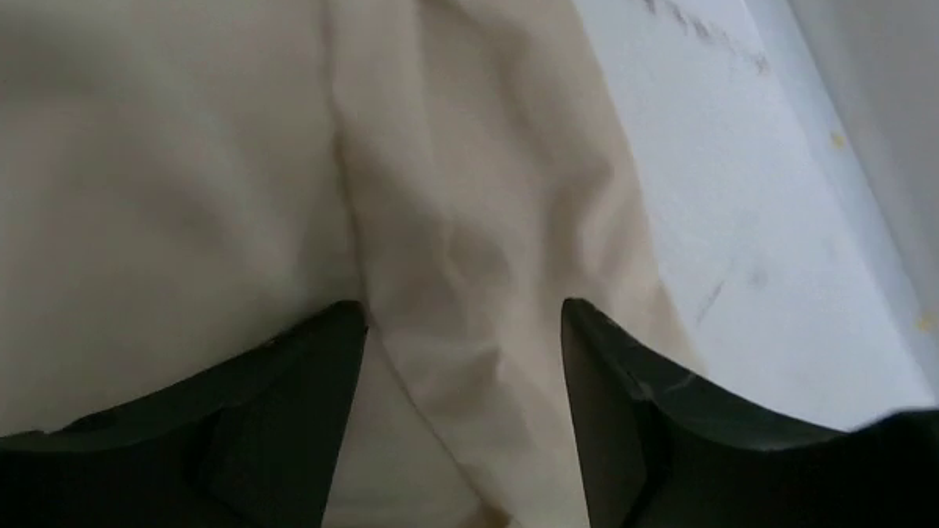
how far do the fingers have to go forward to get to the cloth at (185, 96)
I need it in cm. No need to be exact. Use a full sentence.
The approach depth from the fingertips to the cloth at (185, 96) is about 2 cm.

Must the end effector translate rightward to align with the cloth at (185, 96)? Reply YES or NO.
NO

